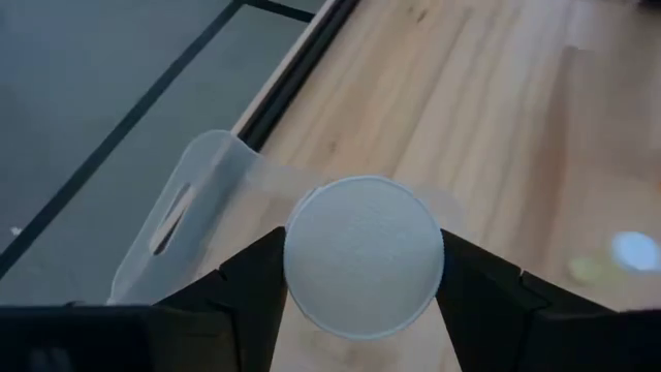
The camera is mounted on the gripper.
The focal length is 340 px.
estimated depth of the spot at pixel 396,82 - 36.7 centimeters
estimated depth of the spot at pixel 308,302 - 8.9 centimeters
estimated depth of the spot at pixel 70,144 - 139.4 centimeters
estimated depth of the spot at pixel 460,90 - 35.8 centimeters
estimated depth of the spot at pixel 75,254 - 118.6 centimeters
